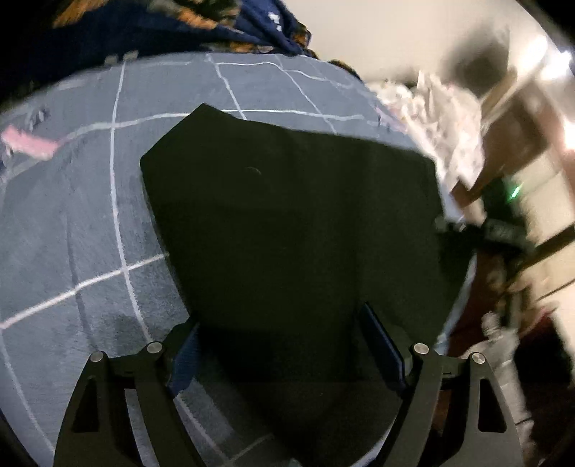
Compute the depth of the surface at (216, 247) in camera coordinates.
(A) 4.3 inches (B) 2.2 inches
(A) 4.3 inches
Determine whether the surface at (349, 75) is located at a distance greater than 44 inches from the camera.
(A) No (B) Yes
(A) No
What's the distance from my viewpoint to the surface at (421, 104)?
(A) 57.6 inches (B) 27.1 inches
(B) 27.1 inches
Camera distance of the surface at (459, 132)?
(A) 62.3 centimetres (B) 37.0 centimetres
(A) 62.3 centimetres
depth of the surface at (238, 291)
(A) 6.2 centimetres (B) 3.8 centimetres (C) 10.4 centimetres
(C) 10.4 centimetres
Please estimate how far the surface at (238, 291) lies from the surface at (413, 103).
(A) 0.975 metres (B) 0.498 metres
(A) 0.975 metres
